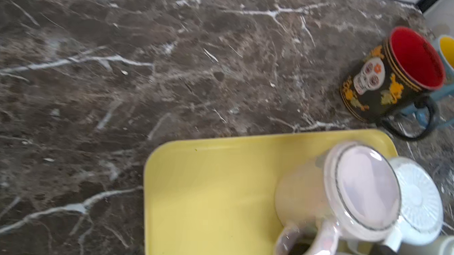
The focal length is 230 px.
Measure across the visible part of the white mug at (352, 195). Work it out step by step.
True span ≈ 13.3 cm
Edge pixels: (280, 233), (395, 174)
Span in the image = sqrt((395 - 280)^2 + (233 - 174)^2) = 129 px
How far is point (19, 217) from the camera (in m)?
0.206
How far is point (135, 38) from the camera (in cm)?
31.1
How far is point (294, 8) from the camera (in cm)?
45.4
